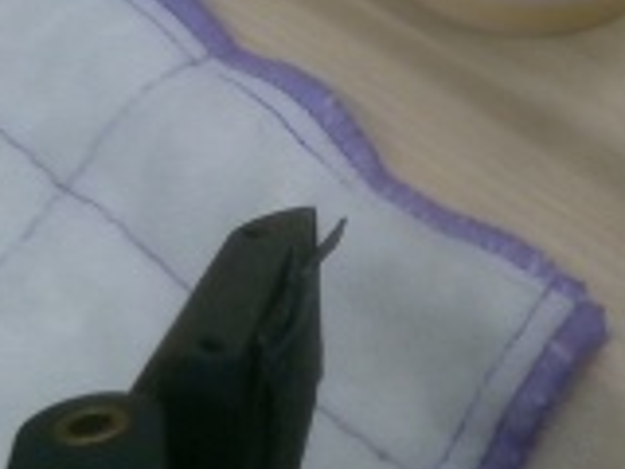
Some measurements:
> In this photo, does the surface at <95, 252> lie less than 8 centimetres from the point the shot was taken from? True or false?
false
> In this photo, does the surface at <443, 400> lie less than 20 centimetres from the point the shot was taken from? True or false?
true
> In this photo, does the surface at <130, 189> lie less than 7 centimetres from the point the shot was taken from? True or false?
false
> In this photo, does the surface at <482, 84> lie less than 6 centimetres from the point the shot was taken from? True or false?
false
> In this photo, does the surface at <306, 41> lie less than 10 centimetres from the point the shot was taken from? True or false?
false
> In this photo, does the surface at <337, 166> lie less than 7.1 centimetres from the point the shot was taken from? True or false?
false
